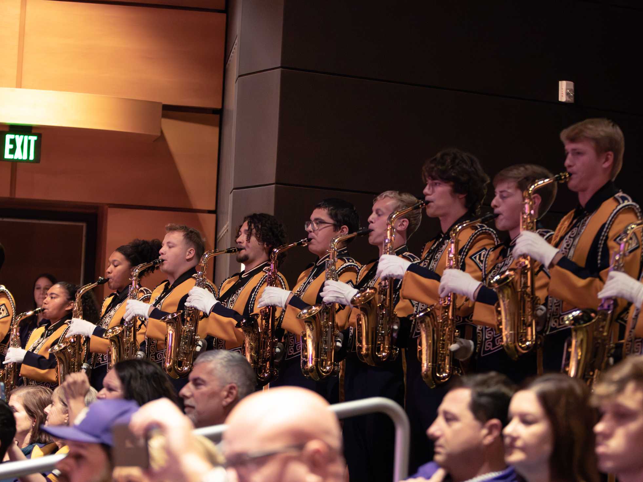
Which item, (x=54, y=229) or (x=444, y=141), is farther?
(x=54, y=229)

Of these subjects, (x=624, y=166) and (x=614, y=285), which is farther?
(x=624, y=166)

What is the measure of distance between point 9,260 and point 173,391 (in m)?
9.75

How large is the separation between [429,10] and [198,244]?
94.6 inches

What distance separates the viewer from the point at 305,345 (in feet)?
29.5

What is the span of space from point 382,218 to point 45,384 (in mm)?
4066

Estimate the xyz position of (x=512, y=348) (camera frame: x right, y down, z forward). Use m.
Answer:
(0.68, 0.38, 7.05)

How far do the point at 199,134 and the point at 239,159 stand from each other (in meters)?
2.90

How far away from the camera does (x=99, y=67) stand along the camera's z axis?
15.4 metres

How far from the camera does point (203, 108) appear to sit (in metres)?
15.8

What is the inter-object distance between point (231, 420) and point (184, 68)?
12.5 metres

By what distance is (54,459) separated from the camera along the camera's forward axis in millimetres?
4784

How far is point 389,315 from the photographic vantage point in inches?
334

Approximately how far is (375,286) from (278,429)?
550 cm

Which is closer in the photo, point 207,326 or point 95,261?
point 207,326

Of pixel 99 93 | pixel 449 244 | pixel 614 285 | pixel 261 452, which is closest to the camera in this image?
pixel 261 452

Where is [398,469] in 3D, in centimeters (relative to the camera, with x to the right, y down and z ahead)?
(19, 57, 494)

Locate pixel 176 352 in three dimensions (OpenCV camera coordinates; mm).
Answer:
(-737, 569, 10136)

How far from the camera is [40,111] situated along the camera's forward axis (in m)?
14.0

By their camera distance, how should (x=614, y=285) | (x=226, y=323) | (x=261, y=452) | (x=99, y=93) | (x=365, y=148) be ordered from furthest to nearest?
(x=99, y=93), (x=365, y=148), (x=226, y=323), (x=614, y=285), (x=261, y=452)

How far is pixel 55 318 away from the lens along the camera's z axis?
13.3m

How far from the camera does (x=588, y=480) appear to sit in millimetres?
4755

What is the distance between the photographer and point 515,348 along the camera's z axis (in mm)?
7052
